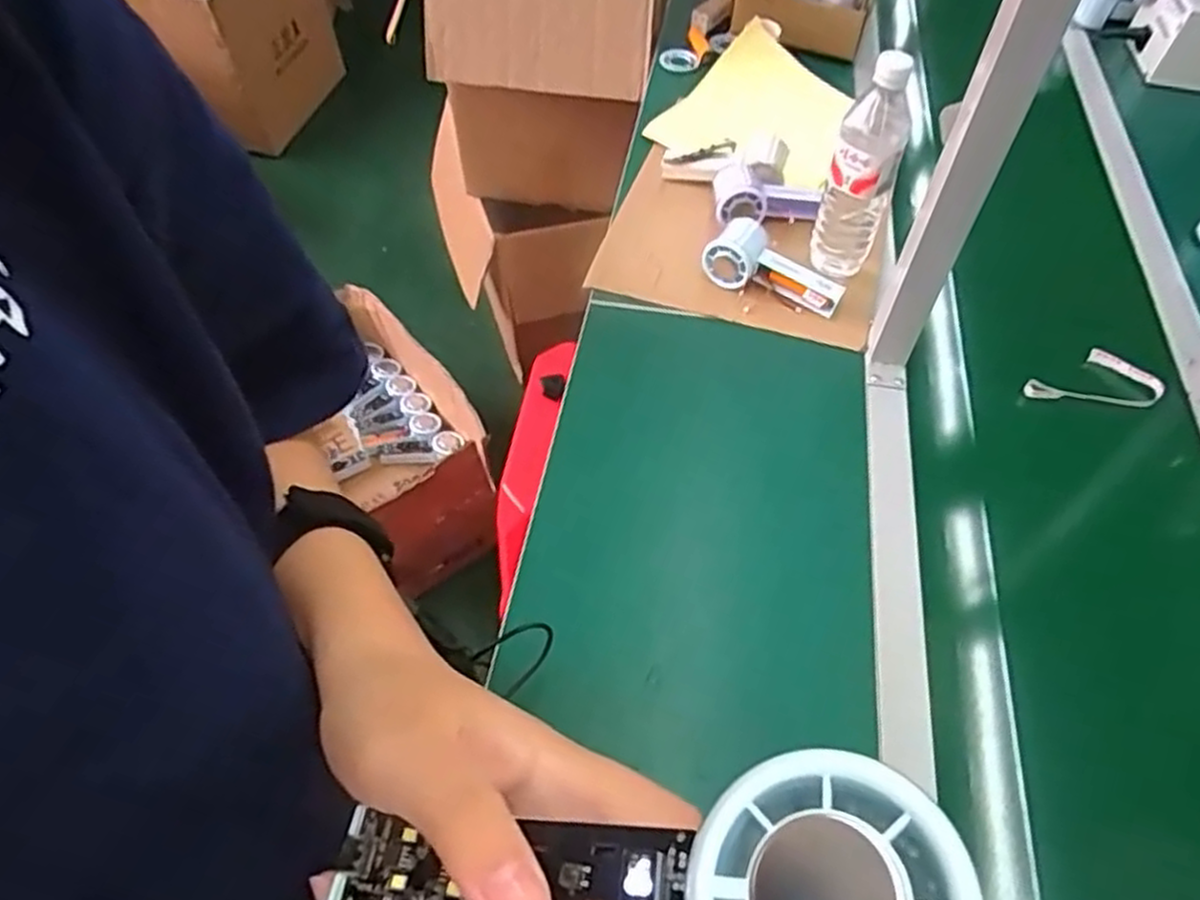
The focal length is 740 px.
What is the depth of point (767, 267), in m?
0.767
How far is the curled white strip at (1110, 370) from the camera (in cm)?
75.8
